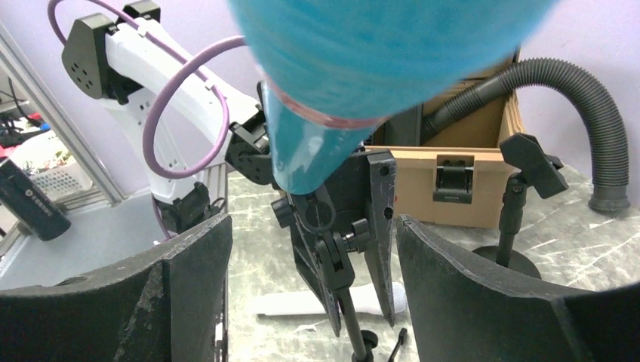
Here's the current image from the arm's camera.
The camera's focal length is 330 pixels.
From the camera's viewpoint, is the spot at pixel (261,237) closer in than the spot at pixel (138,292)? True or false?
False.
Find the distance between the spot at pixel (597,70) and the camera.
The spot at pixel (597,70) sits about 55.9 cm away.
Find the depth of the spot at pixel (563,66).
Roughly 51.4 cm.
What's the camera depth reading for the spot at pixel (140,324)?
Roughly 7.6 cm.
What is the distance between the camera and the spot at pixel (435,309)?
Around 9.4 cm.
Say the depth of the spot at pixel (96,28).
34.8 cm or so.
